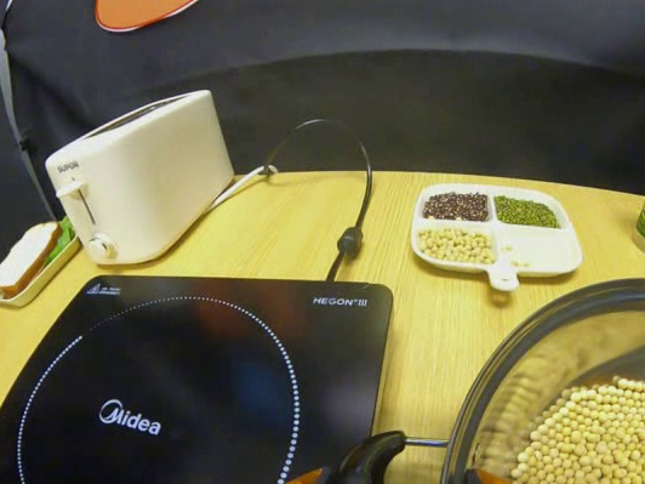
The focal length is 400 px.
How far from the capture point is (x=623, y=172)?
0.46 metres

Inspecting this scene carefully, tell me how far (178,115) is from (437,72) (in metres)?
0.33

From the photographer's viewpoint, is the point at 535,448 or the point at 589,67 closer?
the point at 535,448

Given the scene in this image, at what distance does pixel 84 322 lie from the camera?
0.795 feet

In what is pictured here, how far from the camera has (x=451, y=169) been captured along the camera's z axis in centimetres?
54.3

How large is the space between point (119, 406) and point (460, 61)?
0.55 metres

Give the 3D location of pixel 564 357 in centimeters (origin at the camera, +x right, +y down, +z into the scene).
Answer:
(11.8, 6.1, 15.5)

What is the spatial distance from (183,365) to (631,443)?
24.6cm

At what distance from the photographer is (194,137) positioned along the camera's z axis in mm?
428

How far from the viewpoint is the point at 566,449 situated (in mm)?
133

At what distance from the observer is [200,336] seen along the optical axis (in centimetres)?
21.0

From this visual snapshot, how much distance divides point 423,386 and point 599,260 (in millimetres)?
210

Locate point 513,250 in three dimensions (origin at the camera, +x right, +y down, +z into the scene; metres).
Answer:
(0.152, 0.003, 0.286)

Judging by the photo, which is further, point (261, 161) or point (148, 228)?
point (261, 161)

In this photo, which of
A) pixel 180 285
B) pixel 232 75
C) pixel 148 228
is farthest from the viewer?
pixel 232 75

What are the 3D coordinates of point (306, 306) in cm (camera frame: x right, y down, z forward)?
(-1.0, 4.1, 21.9)

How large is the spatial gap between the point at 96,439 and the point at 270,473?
0.10 meters

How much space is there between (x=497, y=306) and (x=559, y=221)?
0.473 ft

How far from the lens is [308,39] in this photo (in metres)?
0.48

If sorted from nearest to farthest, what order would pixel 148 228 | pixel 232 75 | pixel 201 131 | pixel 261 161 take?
pixel 148 228, pixel 201 131, pixel 232 75, pixel 261 161

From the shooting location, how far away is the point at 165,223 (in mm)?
388

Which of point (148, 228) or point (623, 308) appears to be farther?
point (148, 228)

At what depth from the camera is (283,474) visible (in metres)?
0.13
